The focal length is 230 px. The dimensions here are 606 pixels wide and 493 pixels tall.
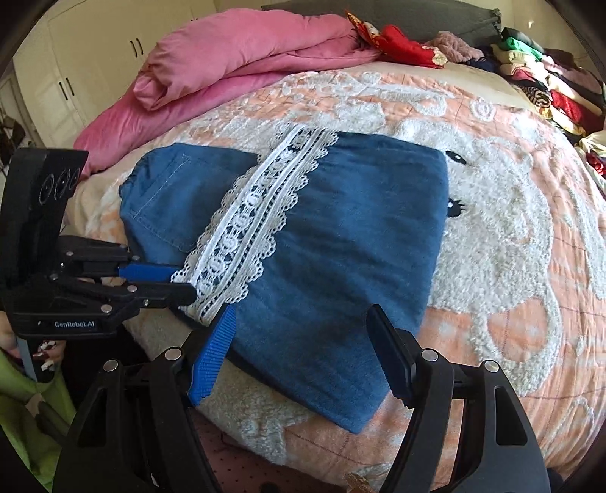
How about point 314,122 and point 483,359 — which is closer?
point 483,359

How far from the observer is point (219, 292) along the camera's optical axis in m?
0.149

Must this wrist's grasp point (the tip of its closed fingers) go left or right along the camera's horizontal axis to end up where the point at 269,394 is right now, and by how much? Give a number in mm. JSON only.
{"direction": "left", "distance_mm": 21}

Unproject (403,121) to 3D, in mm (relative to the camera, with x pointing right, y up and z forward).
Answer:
(145, 180, 270)

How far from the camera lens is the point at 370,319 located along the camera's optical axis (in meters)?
0.105

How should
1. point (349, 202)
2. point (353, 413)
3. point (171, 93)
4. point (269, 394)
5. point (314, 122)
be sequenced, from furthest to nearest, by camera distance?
point (171, 93) → point (314, 122) → point (349, 202) → point (269, 394) → point (353, 413)

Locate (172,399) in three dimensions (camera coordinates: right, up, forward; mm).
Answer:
(-38, -44, 50)

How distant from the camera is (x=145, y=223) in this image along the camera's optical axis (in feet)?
0.656

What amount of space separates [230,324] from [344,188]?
0.124 meters

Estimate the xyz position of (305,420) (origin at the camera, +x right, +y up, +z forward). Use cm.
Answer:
(0.3, -10.7, 11.7)

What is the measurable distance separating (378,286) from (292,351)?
64mm

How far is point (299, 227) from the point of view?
16.1cm

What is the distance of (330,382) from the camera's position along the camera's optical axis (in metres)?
0.109

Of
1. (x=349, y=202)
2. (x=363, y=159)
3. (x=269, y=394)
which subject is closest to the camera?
(x=269, y=394)

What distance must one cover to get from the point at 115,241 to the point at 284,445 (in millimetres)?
319

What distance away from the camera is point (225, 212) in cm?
17.4

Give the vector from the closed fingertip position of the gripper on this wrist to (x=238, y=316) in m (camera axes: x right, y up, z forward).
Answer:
(-0.040, -0.006, 0.008)

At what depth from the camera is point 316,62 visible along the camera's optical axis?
58.9cm

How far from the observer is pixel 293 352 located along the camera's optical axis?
124mm

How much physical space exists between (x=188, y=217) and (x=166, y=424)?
0.197 metres

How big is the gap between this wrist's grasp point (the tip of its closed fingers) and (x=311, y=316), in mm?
9

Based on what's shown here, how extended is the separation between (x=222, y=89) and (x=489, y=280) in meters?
0.719

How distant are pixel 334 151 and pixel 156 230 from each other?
0.609 ft

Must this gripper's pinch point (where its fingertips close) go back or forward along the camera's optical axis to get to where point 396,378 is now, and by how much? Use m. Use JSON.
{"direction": "back", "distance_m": 0.058}

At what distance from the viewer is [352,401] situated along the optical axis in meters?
0.100

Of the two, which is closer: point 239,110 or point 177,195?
point 177,195

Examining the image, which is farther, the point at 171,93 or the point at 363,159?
the point at 171,93
